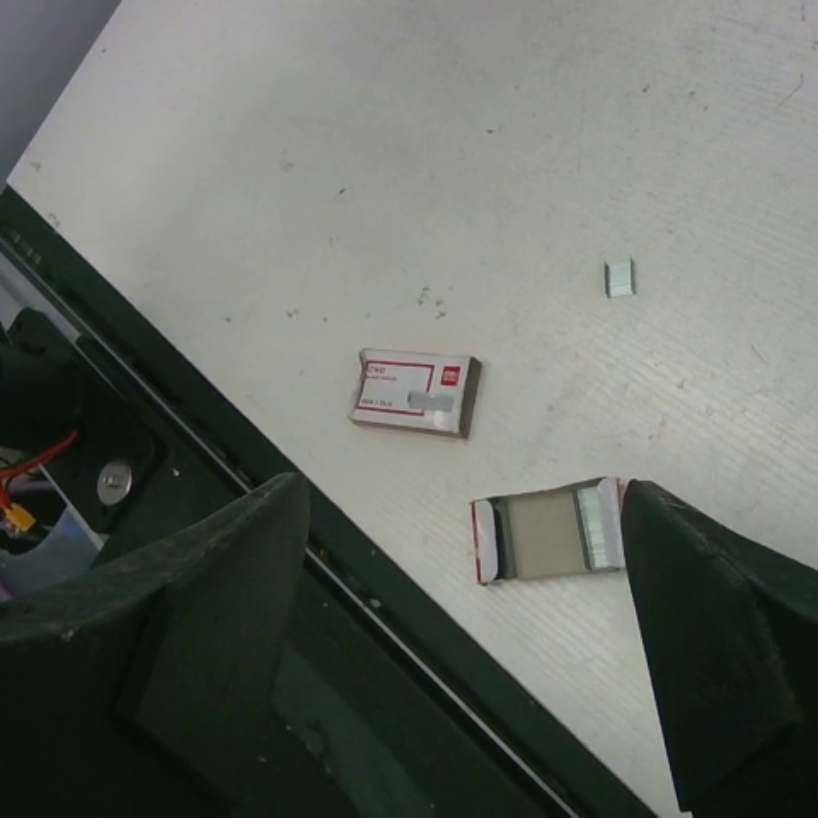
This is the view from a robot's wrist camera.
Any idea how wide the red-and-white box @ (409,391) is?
39 mm
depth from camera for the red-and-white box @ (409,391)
338 mm
